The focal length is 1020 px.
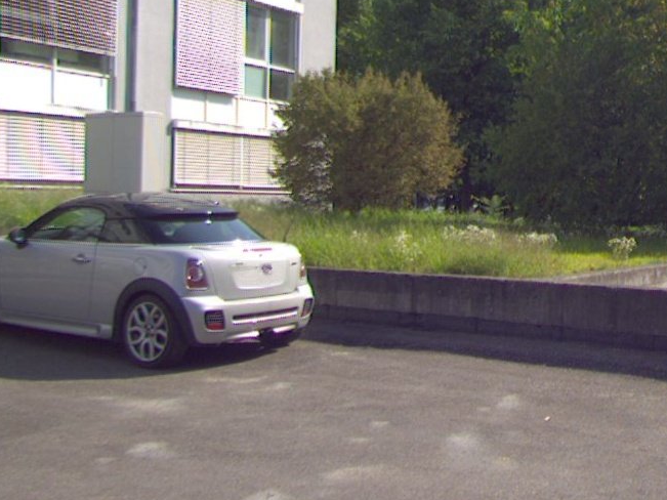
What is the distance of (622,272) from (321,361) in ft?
12.7

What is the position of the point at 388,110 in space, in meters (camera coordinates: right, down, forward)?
(1.13, -2.74, 20.88)

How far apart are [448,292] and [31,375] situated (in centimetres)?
373

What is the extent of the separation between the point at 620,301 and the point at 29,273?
5.30 meters

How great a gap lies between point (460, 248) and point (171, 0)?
13570 mm

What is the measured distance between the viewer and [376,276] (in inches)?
418

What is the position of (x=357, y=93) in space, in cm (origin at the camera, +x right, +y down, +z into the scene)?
(50, -307, 2094)

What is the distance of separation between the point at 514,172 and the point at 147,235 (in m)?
11.3

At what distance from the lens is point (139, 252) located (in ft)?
29.8

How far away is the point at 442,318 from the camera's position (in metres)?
10.1

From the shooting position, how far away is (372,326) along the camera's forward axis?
1027cm

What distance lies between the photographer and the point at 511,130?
18.1 m

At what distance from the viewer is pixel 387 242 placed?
11.6 metres

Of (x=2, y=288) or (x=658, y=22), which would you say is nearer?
(x=2, y=288)

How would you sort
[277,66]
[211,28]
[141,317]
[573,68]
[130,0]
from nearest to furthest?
1. [141,317]
2. [573,68]
3. [130,0]
4. [211,28]
5. [277,66]

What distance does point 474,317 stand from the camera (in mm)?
9850

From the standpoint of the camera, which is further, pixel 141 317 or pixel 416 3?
pixel 416 3

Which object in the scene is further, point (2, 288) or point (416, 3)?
point (416, 3)

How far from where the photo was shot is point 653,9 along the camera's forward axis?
1779 cm

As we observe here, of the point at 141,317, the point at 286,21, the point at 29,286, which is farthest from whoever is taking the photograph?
the point at 286,21

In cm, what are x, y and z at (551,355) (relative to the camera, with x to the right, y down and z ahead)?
(187, 88, 865)

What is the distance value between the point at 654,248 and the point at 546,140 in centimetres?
479

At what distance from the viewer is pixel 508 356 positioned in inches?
347
